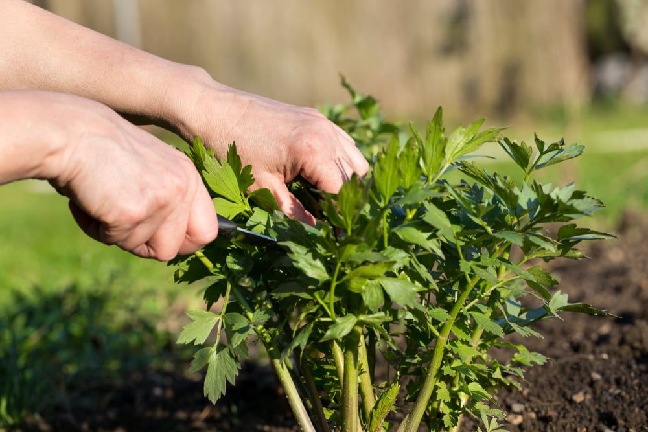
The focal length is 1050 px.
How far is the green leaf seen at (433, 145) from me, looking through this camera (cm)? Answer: 65.8 centimeters
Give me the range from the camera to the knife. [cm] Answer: 71.2 centimeters
